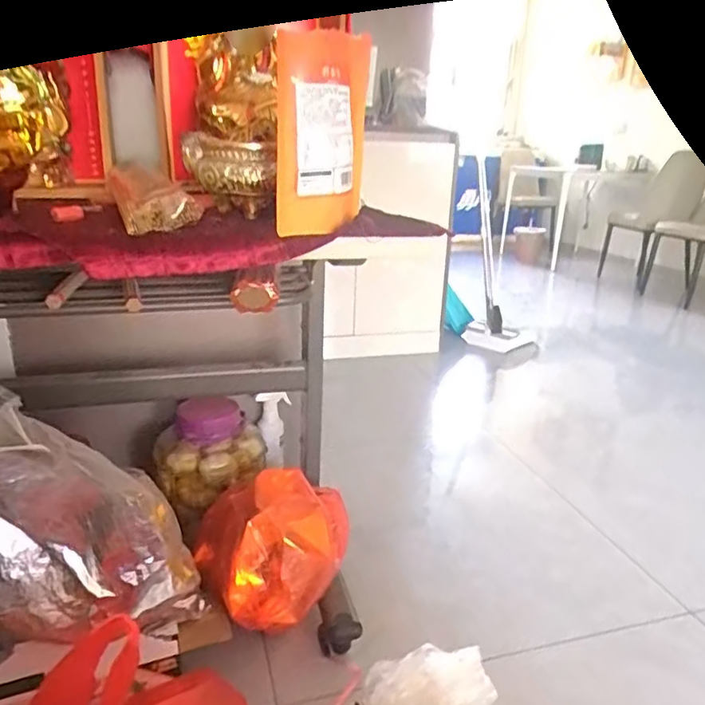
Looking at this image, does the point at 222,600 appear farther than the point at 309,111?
Yes

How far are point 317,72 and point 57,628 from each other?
68.3cm

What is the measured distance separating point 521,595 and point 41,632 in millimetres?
835

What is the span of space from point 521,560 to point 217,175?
0.969 metres

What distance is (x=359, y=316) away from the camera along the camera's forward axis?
7.896 ft

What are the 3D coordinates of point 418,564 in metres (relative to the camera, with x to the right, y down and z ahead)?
(0.132, 0.425, 1.192)

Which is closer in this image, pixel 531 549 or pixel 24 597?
pixel 24 597

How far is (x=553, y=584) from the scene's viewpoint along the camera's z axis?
46.18 inches

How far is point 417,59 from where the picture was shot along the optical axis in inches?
98.47

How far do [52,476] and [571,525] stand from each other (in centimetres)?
118.9

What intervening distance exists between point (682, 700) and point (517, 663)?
24.8cm

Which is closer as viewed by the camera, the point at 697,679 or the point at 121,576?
the point at 121,576

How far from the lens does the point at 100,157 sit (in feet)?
3.534

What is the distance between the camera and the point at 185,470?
3.497 ft

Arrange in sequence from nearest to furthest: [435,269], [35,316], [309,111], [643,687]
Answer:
[309,111]
[35,316]
[643,687]
[435,269]

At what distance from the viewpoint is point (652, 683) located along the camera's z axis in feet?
3.123

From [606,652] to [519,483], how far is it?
533 millimetres

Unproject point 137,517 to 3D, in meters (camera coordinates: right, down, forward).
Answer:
(-0.219, 0.168, 0.604)

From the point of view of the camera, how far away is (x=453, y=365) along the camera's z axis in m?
2.499

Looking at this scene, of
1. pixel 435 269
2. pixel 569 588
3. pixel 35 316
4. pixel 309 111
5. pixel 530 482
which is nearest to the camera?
pixel 309 111

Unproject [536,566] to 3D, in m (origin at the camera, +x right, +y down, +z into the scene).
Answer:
(0.377, 0.439, 1.218)

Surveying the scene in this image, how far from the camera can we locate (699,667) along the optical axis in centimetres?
99.7

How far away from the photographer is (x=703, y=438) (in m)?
2.229
